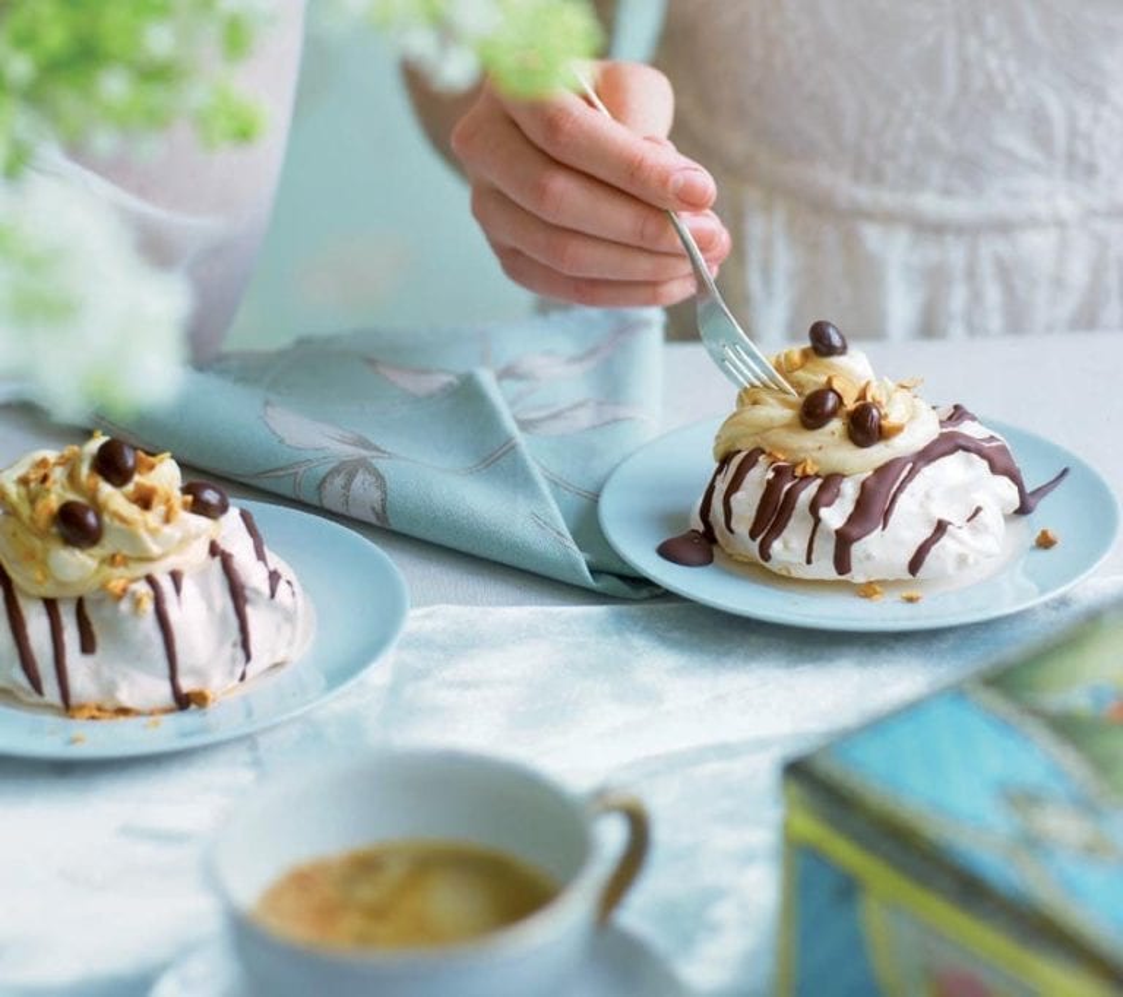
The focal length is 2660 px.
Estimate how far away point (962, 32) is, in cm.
120.9
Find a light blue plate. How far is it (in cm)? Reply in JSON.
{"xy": [837, 604], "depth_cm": 86.3}
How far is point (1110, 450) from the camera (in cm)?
99.7
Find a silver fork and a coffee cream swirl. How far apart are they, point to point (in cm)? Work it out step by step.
Silver fork: at (714, 309), depth ≈ 97.6 cm
Coffee cream swirl: at (831, 437), depth ≈ 88.1 cm
Offset across the image ≈ 5.9 cm
Depth offset = 97.6 − 88.1 = 9.5 cm
Straight-line distance = √(offset across the image² + depth offset²) = √(5.9² + 9.5²) = 11.2 cm
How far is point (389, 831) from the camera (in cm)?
68.6
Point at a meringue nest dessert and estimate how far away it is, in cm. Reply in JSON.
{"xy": [853, 477], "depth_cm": 87.6}
